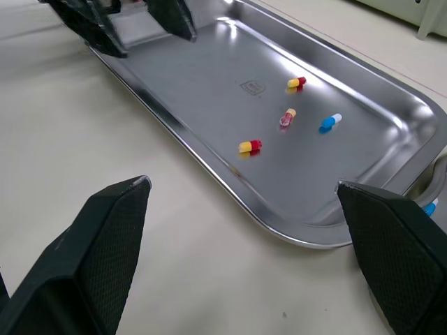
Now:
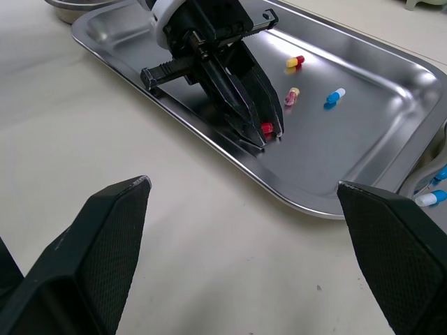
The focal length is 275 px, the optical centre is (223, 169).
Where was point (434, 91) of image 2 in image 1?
[431, 125]
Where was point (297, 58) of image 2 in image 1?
[299, 79]
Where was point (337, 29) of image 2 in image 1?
[343, 55]
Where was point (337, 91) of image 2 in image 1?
[334, 116]
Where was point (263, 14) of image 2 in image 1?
moved
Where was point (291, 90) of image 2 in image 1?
[288, 111]
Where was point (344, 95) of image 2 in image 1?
[340, 121]
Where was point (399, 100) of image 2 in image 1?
[395, 130]
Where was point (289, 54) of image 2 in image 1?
[292, 75]
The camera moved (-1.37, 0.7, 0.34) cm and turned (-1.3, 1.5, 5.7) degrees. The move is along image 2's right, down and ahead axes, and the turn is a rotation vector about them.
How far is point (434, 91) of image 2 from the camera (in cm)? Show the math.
Same point in image 1: (431, 125)
Lens distortion: small
Without the rotation = (431, 125) rotated by (1.3, -1.5, -5.7) degrees = (415, 100)
Disparity in x = 415 - 434 = -19 px
Pixels from centre = 415 - 223 = 192 px
Depth = (focal length · move right - pixels from centre · move ahead) / disparity = (275 · (-1.37) - 192 · 0.34) / (-19) = (-376.75 - 65.28) / (-19) = -442.03 / (-19) = 23.3 cm
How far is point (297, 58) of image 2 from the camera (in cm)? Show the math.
Same point in image 1: (299, 79)
Lens distortion: small
Without the rotation = (299, 79) rotated by (1.3, -1.5, -5.7) degrees = (282, 66)
Disparity in x = 282 - 297 = -15 px
Pixels from centre = 282 - 223 = 59 px
Depth = (focal length · move right - pixels from centre · move ahead) / disparity = (275 · (-1.37) - 59 · 0.34) / (-15) = (-376.75 - 20.06) / (-15) = -396.81 / (-15) = 26.5 cm
